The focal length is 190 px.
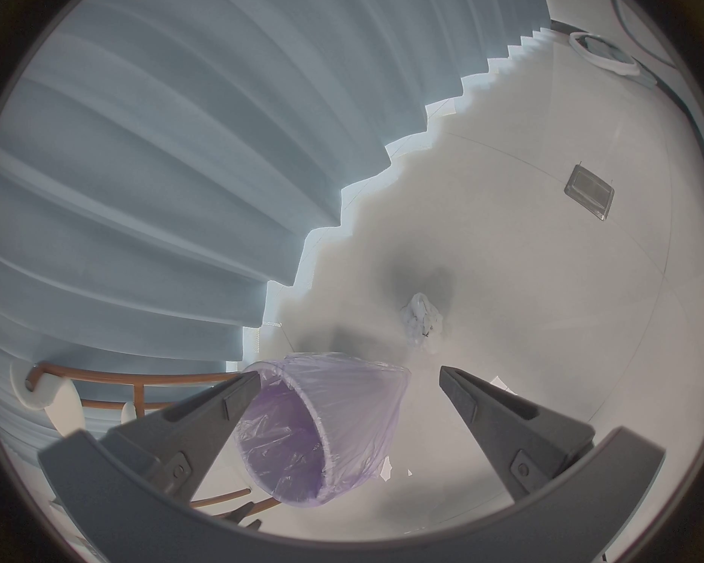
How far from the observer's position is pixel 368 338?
0.44m

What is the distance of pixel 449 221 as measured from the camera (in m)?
0.40

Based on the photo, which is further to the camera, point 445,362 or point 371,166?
point 371,166

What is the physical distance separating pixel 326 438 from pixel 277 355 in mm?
450

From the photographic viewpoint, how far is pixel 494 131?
0.37 m

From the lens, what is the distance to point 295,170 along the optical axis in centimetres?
38.7

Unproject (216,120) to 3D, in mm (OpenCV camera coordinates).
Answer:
(-212, -252, 209)

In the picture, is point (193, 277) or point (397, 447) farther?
point (193, 277)

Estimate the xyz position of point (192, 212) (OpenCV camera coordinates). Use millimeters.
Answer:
(-318, -137, 307)

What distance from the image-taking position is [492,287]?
12.89 inches

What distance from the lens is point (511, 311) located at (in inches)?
11.46

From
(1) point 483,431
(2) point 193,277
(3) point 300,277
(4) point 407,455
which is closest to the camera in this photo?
(1) point 483,431

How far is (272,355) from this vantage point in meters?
0.58

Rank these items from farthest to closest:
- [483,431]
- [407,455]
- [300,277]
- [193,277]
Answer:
1. [300,277]
2. [193,277]
3. [407,455]
4. [483,431]

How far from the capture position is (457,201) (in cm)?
39.9

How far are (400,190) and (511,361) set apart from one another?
474 mm

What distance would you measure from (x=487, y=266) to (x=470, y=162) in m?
0.28

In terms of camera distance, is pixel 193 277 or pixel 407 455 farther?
pixel 193 277

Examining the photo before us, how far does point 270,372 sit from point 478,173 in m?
0.58

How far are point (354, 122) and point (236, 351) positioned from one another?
30.47 inches

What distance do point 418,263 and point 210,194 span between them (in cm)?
48.3

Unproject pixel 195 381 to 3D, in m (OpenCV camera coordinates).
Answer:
(-0.453, 0.291, 0.429)

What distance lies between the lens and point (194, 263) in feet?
1.37
